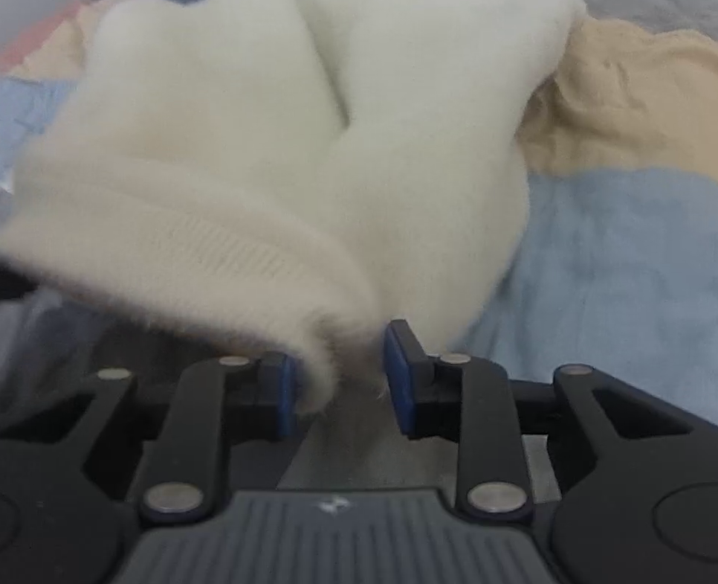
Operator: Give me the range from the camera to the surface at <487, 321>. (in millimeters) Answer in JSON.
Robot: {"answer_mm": 258}
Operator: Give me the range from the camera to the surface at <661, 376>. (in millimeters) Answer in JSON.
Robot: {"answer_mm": 223}
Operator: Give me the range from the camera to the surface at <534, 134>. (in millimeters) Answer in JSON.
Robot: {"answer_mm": 345}
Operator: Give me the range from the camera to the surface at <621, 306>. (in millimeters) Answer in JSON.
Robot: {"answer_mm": 252}
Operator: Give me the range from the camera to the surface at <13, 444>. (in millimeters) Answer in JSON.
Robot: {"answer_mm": 62}
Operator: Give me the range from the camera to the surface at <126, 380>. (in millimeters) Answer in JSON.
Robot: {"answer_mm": 88}
